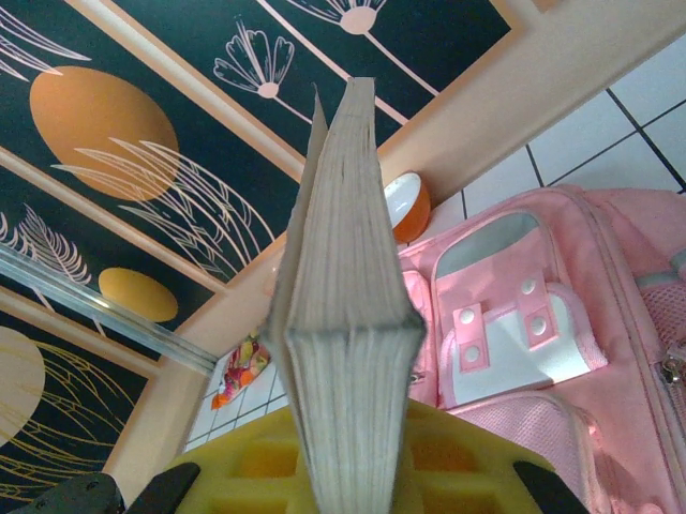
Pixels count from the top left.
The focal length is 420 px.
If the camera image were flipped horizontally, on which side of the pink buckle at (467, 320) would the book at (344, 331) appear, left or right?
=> right
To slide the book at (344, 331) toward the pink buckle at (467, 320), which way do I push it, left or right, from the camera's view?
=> right
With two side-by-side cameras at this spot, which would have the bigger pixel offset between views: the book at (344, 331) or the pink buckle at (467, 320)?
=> the book
